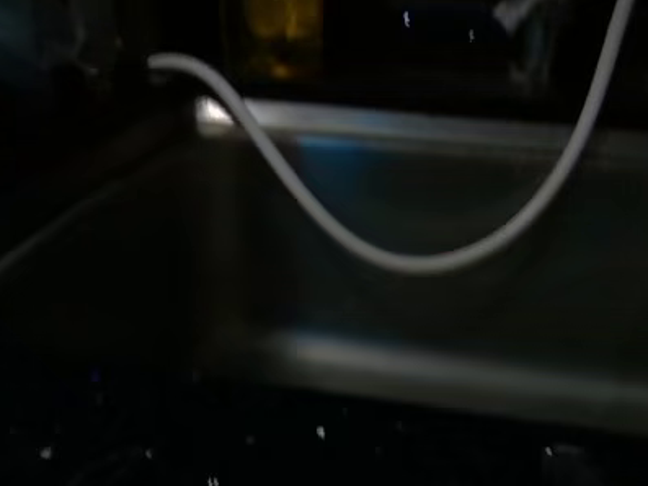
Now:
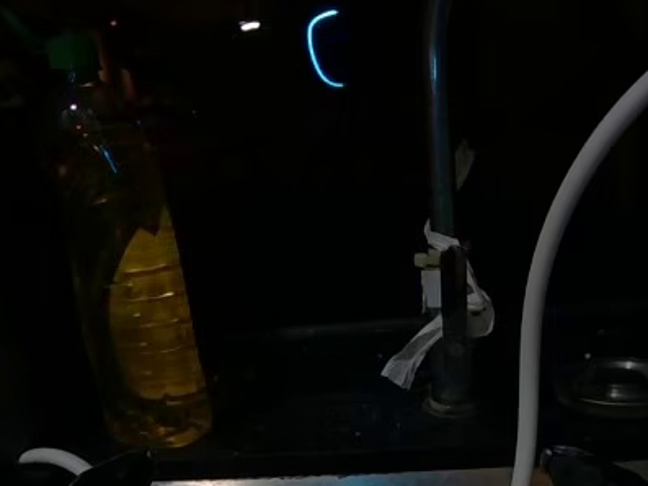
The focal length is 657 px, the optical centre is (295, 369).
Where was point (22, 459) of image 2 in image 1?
[150, 60]
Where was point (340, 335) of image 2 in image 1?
[441, 9]
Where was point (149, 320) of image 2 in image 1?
out of view
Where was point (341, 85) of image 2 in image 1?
out of view
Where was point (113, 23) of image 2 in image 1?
out of view
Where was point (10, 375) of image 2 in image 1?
out of view
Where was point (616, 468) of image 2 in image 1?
on the gripper
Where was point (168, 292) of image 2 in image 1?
out of view
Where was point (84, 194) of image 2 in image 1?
out of view
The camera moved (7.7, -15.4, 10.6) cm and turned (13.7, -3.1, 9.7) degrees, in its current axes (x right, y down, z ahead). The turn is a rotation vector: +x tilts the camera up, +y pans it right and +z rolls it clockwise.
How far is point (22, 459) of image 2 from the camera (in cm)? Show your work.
In image 1: (150, 60)
Lens distortion: small
With the camera's turn undone = (150, 60) rotated by (-13.7, 3.1, -9.7) degrees = (163, 260)
Parallax in y = 260 - 459 = -199 px
Pixels from centre = 260 - 369 = -109 px
Depth = (focal length * move down - pixels from centre * move ahead) / parallax = (657 * (-15.4) - (-109) * 10.6) / (-199) = (-10117.8 - (-1155.4)) / (-199) = -8962.4 / (-199) = 45.0 cm
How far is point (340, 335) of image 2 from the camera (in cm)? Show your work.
In image 1: (441, 9)
Lens distortion: small
With the camera's turn undone = (441, 9) rotated by (-13.7, 3.1, -9.7) degrees = (418, 170)
Parallax in y = 170 - 335 = -165 px
Pixels from centre = 170 - 369 = -199 px
Depth = (focal length * move down - pixels from centre * move ahead) / parallax = (657 * (-15.4) - (-199) * 10.6) / (-165) = (-10117.8 - (-2109.4)) / (-165) = -8008.4 / (-165) = 48.5 cm
